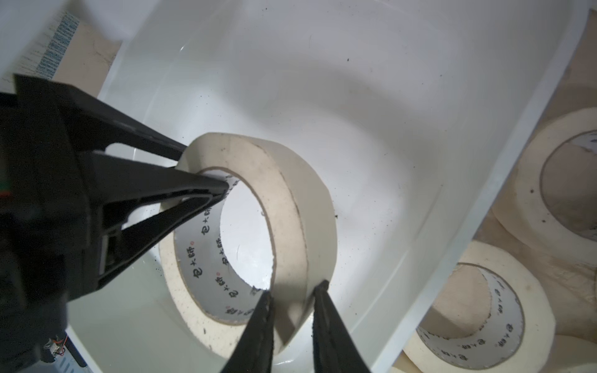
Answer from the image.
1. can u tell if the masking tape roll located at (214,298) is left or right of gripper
left
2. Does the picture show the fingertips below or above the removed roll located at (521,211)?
below
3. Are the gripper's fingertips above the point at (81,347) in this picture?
yes
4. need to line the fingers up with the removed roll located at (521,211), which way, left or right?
right
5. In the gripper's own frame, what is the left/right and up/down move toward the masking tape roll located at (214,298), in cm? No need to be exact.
left by 5 centimetres and down by 3 centimetres
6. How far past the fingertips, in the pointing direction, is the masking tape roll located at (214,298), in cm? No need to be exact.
about 2 centimetres
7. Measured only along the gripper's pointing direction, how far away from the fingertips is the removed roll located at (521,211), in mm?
about 83 millimetres
